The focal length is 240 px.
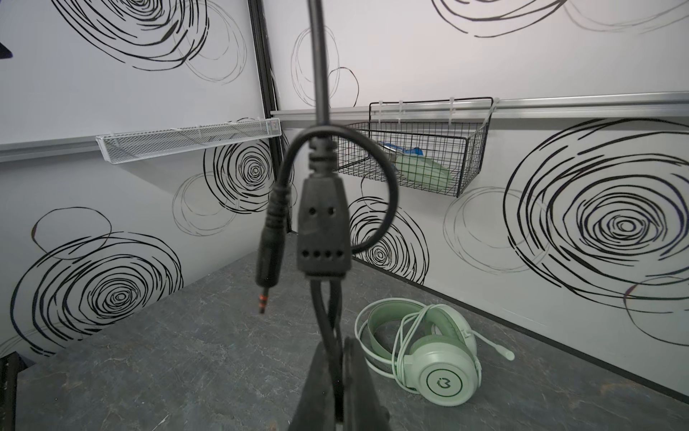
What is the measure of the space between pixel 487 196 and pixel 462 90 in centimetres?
21.3

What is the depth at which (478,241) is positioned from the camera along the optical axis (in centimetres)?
55.9

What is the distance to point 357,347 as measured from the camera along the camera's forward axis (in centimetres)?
8.6

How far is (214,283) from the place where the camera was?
2.284 feet

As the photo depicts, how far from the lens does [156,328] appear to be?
1.837 ft

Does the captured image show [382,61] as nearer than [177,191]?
Yes

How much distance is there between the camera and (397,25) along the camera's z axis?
1.716 ft

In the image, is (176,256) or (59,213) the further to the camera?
(176,256)

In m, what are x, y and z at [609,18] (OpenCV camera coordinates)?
(0.387, -0.260, 0.341)

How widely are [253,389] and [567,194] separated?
0.65 meters

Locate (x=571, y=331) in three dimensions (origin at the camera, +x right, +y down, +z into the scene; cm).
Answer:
(47.5, 22.1, 48.5)

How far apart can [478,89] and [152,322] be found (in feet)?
2.84

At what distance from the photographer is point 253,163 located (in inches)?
33.87

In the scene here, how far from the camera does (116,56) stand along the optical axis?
1.784 ft

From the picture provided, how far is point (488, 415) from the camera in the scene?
1.233 feet

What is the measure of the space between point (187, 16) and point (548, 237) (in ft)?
3.21

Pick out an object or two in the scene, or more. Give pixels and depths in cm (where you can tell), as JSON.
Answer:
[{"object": "black cord", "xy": [327, 320]}, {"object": "mint-green headset", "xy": [443, 376], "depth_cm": 36.5}]

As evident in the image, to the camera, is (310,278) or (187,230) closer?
(310,278)
